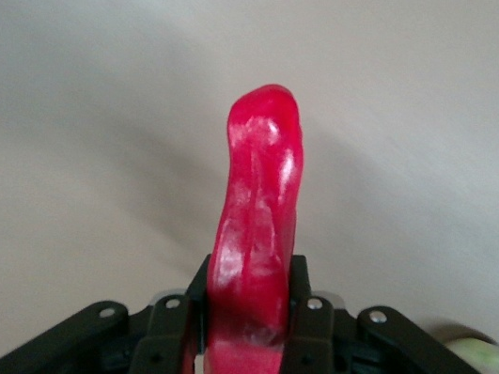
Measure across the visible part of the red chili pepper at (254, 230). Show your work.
Actual size ≈ 2.6 cm
Opposite edges: (218, 227), (294, 234)
Size in the image = sqrt((294 - 218)^2 + (234 - 227)^2) = 76 px
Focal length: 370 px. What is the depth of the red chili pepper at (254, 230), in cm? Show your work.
Depth = focal length * actual size / size in the image = 370 * 2.6 / 76 = 12.7 cm
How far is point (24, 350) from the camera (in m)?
0.093
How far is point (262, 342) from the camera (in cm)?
12.2
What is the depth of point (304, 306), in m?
0.116
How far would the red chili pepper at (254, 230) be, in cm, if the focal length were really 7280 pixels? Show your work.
Depth = focal length * actual size / size in the image = 7280 * 2.6 / 76 = 249.1 cm
